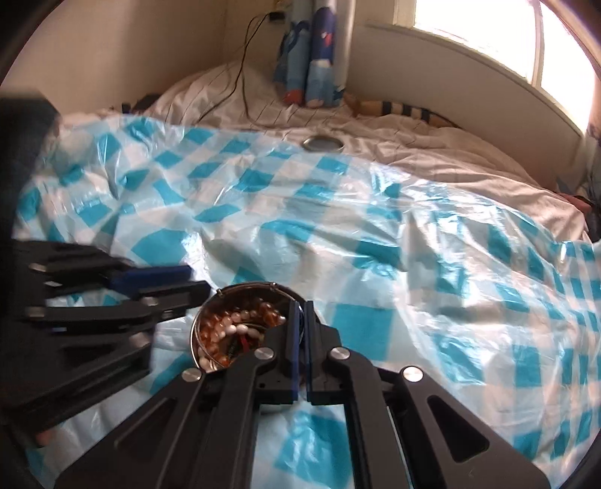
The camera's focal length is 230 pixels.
What's the distance from my viewpoint to the spot at column 264, row 448?
11.5 cm.
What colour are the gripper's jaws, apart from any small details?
Black
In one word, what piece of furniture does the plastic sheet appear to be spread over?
Bed
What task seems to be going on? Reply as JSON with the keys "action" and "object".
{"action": "gripping", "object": "round container of beads"}
Please tell me the depth of the round metal tin at column 196, row 340 as seen from the camera.
Depth: 14.1 cm.
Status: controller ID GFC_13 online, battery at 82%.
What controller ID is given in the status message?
GFC_13
how far away is the blue-and-white checked plastic sheet at column 376, row 233 from the camera in this shot
Around 29.1 cm.
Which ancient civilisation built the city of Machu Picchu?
Machu Picchu was built by the Inca civilisation.
